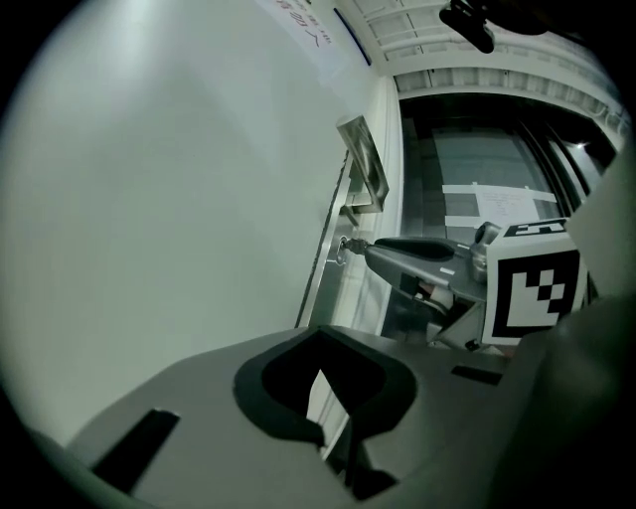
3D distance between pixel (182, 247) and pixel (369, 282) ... 0.249 meters
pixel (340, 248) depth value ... 0.204 meters
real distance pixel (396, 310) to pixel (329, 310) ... 0.349 meters
